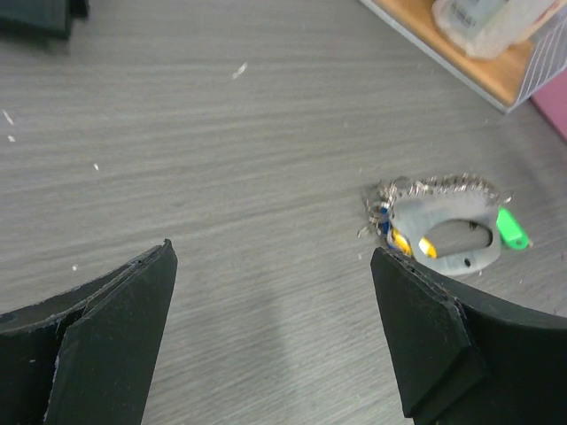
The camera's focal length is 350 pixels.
Prompt: How long is the green key, as best you can tell? Reply in plain English.
Response: around 3.9 cm

